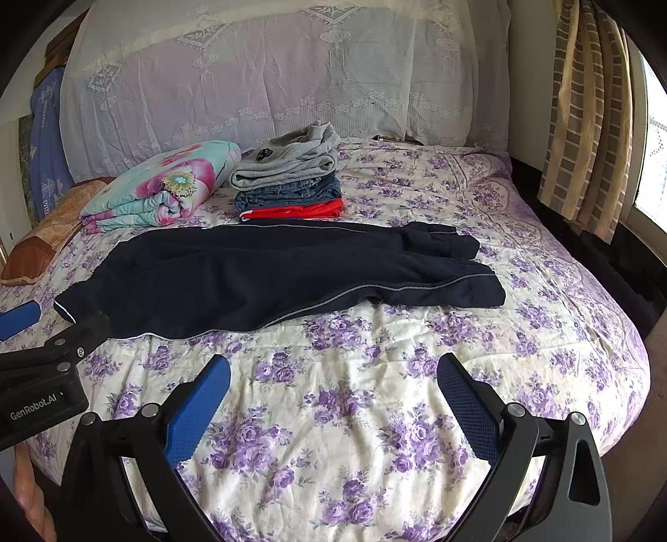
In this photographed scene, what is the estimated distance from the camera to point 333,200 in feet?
1.780

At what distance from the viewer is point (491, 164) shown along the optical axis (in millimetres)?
704

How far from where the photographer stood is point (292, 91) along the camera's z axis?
0.667 metres

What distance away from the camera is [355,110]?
2.262ft

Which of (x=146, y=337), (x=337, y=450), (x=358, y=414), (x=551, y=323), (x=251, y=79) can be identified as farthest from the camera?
(x=251, y=79)

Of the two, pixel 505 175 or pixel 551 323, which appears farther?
pixel 505 175

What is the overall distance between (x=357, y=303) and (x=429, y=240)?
0.636 feet

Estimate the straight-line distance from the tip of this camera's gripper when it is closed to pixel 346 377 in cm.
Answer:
12.9

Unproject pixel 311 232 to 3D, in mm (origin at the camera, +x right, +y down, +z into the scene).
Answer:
(-43, -93, 457)

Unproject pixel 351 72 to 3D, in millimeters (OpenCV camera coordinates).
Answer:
(53, -673, 609)

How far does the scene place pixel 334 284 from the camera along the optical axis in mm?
328

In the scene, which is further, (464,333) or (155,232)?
(155,232)

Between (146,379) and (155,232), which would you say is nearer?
(146,379)

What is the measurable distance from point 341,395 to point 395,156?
73.2cm

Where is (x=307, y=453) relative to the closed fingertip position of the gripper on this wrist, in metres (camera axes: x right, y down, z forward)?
(-0.024, 0.107, 0.054)

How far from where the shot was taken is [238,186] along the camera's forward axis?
47.5 centimetres

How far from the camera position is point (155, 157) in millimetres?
669

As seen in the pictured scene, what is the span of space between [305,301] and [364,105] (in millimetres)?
708

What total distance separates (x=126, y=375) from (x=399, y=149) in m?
0.886

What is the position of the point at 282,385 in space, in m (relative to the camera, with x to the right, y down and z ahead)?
(-0.053, 0.101, 0.239)

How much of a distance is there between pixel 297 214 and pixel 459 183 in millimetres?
532

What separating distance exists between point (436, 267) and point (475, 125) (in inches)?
29.94

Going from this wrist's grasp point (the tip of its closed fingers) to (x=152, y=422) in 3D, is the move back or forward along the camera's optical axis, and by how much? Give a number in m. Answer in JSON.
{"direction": "back", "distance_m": 0.073}

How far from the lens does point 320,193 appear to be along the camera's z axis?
52.7 cm

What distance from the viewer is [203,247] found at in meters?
0.404

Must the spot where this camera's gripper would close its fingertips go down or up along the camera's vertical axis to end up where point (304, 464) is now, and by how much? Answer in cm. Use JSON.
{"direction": "down", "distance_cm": 11.4}

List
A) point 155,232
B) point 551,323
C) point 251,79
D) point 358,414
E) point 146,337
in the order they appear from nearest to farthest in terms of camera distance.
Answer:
point 358,414 → point 146,337 → point 551,323 → point 155,232 → point 251,79
